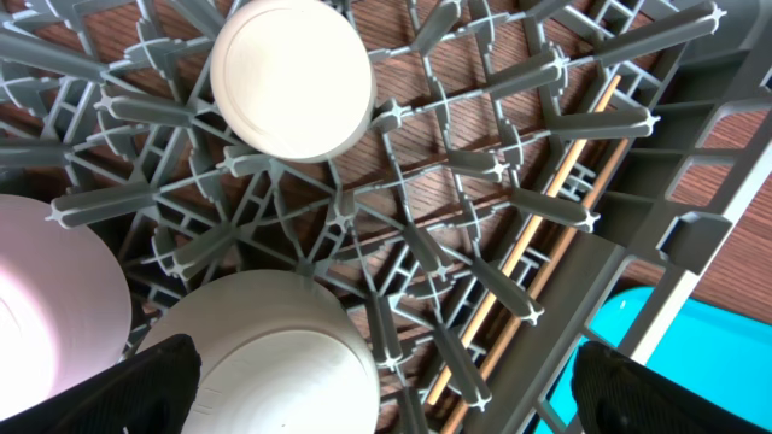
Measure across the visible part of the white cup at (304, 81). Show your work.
Actual size ≈ 5.8 cm
Edge pixels: (210, 81), (375, 81)
Size in the image = 375 - 210 = 165 px
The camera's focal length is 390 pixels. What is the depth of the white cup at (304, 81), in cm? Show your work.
Depth = focal length * actual size / size in the image = 390 * 5.8 / 165 = 13.7 cm
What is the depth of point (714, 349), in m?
0.32
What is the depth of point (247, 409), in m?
0.15
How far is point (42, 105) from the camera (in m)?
0.23
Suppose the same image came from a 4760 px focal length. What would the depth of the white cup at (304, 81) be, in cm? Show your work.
Depth = focal length * actual size / size in the image = 4760 * 5.8 / 165 = 167.3 cm
